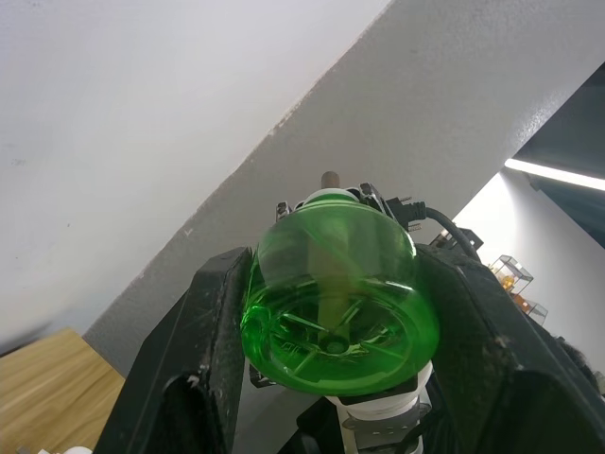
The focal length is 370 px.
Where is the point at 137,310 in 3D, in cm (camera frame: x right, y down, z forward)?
(-29.7, 15.3, 68.3)

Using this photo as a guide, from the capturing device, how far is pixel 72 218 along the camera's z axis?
0.282m

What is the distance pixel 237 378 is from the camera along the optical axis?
0.079 meters

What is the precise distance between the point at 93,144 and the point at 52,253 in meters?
0.113

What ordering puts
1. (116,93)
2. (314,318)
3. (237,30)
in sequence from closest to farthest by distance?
(314,318) < (116,93) < (237,30)

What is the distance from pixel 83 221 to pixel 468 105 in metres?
0.693

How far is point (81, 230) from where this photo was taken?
308 mm

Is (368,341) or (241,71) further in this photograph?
(241,71)

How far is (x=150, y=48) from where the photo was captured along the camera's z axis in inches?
8.66

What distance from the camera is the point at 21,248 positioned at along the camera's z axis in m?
0.252

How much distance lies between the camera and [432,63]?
2.294ft

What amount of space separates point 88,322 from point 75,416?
0.207 meters

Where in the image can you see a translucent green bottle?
(331, 294)

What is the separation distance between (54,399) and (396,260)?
0.477 meters

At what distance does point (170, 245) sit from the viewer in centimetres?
67.8

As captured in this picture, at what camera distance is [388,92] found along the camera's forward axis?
70.2 cm

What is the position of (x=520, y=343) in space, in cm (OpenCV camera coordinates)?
(3.6, 1.9, 6.1)

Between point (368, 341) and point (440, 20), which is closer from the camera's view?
point (368, 341)
